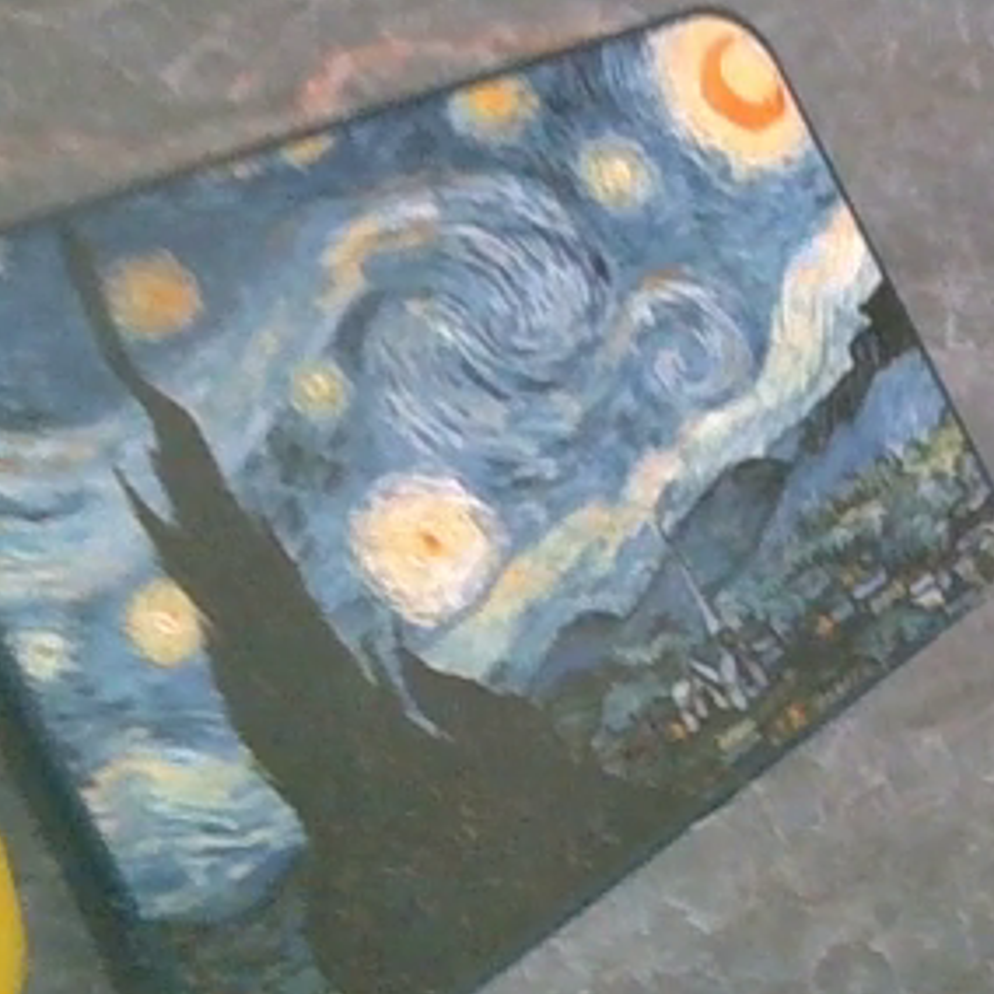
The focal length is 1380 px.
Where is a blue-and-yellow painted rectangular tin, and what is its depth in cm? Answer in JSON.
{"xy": [446, 561], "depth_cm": 21.3}
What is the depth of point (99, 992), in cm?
23.9
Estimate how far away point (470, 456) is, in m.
0.220
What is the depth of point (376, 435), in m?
0.213
